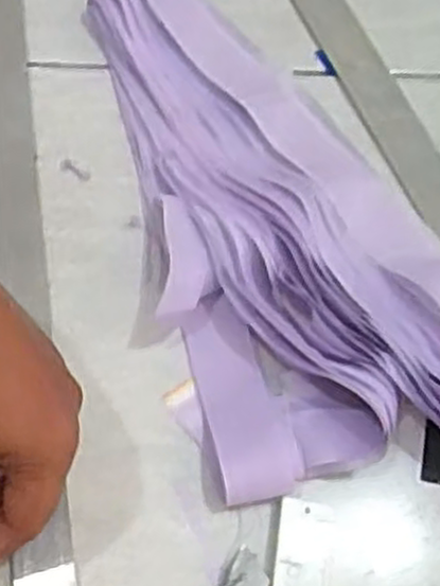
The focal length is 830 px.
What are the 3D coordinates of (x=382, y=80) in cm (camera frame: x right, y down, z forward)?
(9.1, -11.9, 49.9)

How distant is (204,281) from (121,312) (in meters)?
0.046

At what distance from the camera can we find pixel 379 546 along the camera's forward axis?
14.97 inches

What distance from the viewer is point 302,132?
0.471 m

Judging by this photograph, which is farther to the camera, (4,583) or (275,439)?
(275,439)

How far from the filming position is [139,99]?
46.4 centimetres

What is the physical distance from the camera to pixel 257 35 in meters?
0.495

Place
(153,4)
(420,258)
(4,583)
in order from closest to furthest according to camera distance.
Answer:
(4,583) → (420,258) → (153,4)

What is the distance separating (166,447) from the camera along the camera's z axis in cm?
39.1

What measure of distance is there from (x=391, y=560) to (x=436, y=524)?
30 mm

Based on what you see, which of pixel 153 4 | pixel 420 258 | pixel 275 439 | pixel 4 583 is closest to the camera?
pixel 4 583

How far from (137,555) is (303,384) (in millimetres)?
114

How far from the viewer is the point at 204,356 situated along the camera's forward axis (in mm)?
411

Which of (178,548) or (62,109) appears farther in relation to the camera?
(62,109)

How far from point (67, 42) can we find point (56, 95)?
0.112 feet

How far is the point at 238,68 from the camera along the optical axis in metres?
0.475

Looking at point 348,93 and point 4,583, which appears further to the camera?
point 348,93

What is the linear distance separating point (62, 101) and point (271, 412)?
212 mm

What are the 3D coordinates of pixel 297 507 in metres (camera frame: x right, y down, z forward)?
(0.036, 0.099, 0.379)

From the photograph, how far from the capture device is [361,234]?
0.444 m

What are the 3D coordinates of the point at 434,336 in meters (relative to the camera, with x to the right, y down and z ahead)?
(0.105, 0.022, 0.419)

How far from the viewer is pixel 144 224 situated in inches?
17.38

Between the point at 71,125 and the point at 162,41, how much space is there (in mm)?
70
